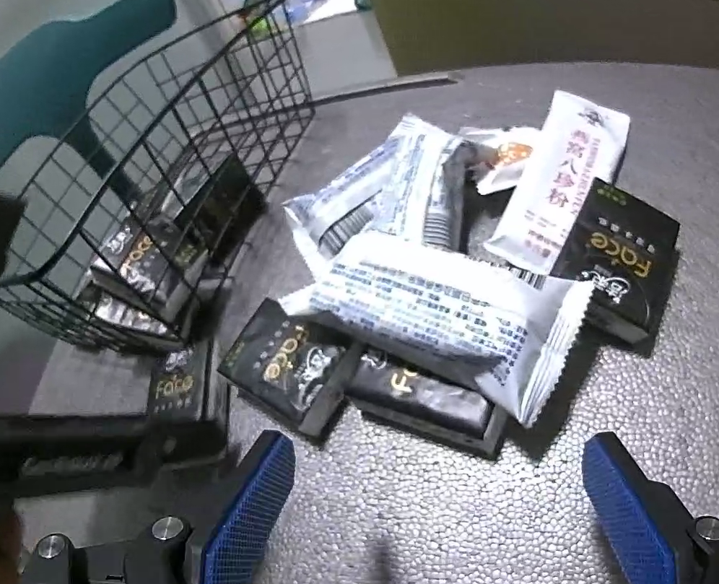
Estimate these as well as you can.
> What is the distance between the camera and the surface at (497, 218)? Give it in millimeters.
230
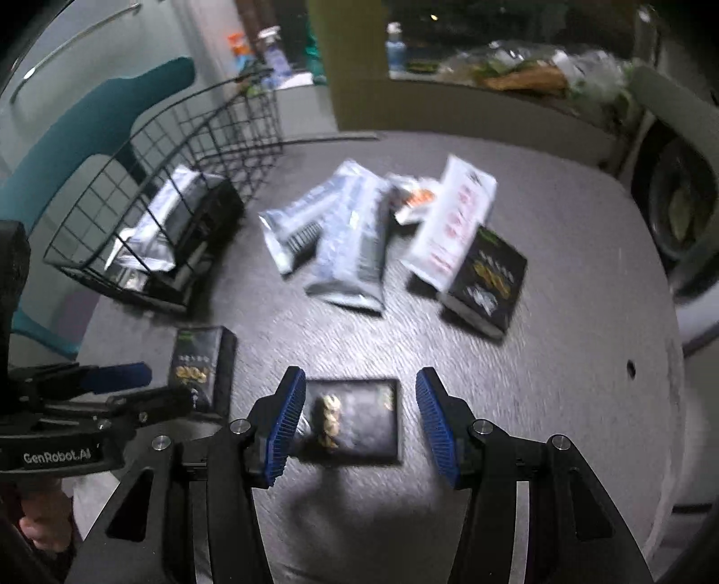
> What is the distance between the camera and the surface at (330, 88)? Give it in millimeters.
351
